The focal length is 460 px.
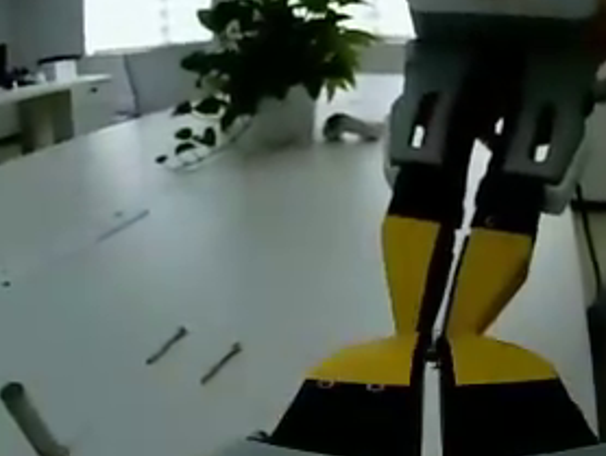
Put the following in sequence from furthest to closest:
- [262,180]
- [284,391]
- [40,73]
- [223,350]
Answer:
1. [40,73]
2. [262,180]
3. [223,350]
4. [284,391]

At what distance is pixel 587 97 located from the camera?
0.472 ft

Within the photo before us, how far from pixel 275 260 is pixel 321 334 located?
143 millimetres

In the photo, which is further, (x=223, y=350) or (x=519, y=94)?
(x=223, y=350)

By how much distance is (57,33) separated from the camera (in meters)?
3.951

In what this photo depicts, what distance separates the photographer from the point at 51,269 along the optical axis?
0.505 meters

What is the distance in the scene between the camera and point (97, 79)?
2985 millimetres

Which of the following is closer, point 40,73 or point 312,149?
point 312,149

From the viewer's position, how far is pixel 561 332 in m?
0.330

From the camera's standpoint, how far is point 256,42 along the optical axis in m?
0.887

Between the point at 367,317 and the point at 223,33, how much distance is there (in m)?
0.760

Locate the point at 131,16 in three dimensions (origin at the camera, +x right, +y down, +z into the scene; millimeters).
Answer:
(-1533, -1641, 3411)

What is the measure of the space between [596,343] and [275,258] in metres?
0.337

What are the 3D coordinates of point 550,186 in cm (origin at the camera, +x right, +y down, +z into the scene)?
(8.3, -1.2, 13.9)

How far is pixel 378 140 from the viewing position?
0.944 metres

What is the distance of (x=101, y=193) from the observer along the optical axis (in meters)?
0.741

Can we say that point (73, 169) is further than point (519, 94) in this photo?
Yes

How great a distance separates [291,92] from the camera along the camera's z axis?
35.80 inches

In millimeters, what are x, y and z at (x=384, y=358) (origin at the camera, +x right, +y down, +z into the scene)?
(17, 31, 103)

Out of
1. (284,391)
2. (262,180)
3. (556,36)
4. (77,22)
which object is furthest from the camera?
(77,22)

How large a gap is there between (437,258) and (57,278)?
0.482 meters

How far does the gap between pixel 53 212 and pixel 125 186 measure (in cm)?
14.8

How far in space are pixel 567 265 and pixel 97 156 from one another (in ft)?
3.119
